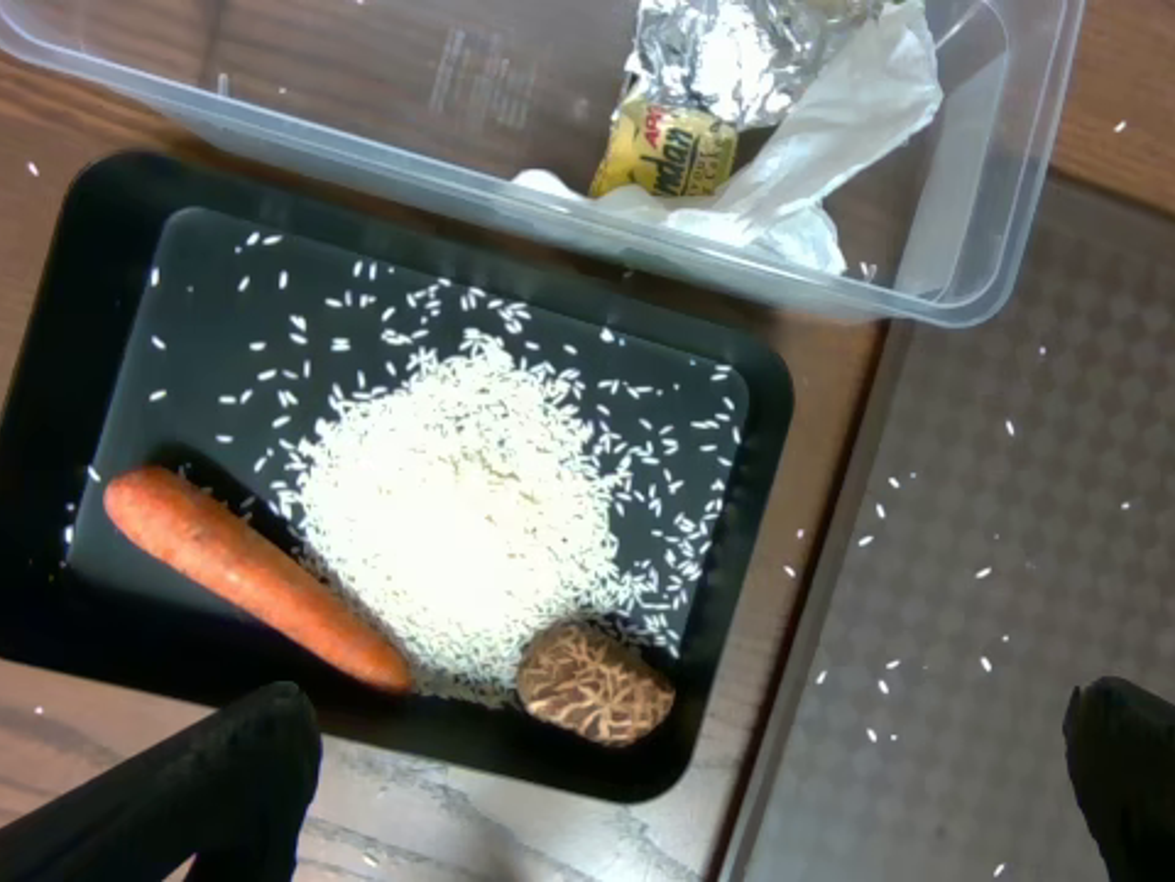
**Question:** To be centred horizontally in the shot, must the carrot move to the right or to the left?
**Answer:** Right.

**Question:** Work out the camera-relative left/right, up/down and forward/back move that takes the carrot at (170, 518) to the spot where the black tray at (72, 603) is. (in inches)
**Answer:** Left: 2.1 inches, down: 1.4 inches, forward: 0.8 inches.

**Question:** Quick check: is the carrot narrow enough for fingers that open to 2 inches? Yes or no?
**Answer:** Yes.

